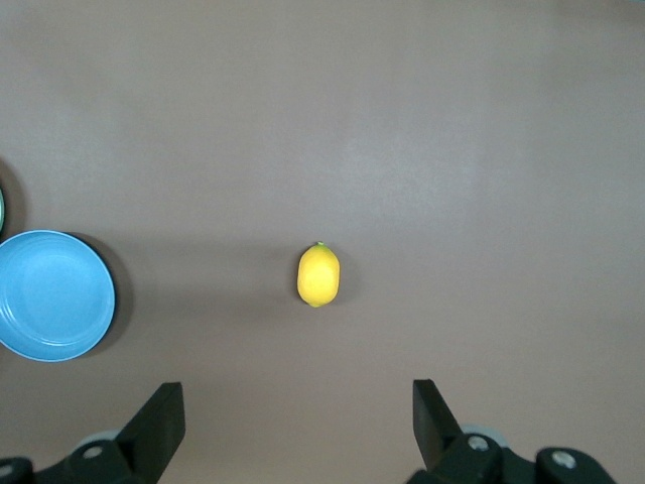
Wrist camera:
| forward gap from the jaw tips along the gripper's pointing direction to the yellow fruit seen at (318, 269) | 37.5 cm |
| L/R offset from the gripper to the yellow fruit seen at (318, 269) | 0.6 cm right |
